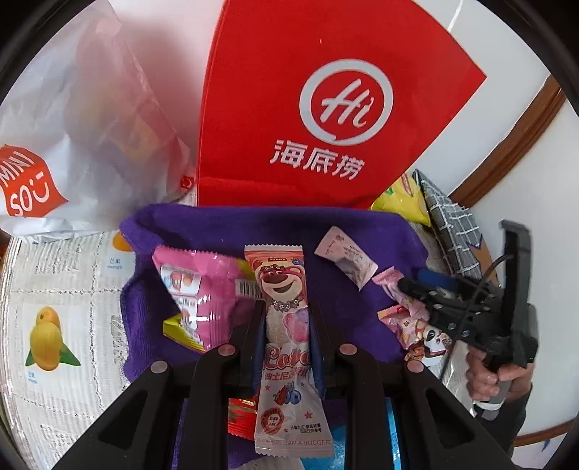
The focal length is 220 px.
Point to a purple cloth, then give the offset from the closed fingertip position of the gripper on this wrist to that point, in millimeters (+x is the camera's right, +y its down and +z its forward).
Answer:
(217,224), offset (-64, -60, 74)

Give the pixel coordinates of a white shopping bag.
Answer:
(72, 127)

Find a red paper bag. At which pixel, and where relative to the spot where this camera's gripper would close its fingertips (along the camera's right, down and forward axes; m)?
(326, 109), offset (0.033, -0.149, 0.019)

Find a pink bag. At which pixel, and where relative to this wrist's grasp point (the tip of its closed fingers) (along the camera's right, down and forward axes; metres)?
[195, 289], offset (-0.054, -0.011, -0.005)

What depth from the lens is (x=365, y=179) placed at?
0.752 feet

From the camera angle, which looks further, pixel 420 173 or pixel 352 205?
pixel 420 173

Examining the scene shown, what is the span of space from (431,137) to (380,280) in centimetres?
17.8

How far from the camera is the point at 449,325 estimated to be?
14.3 cm

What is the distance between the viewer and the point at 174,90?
17.9cm

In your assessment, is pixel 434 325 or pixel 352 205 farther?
pixel 352 205

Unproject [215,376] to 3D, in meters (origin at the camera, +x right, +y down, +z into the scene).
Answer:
(-0.023, 0.041, 0.062)

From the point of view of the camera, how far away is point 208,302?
4.89 inches

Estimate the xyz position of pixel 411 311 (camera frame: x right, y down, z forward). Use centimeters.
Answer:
(14.0, 6.7, 21.1)

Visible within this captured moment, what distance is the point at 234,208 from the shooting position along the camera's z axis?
0.204 meters

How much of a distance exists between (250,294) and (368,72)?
0.603ft

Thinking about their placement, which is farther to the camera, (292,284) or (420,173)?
(420,173)

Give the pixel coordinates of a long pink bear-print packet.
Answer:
[280, 282]

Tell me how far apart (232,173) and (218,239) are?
6.6 cm

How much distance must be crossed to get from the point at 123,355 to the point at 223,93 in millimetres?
220

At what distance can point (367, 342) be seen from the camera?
21.2 cm

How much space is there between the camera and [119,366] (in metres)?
0.128

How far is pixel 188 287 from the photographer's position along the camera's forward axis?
0.126 metres
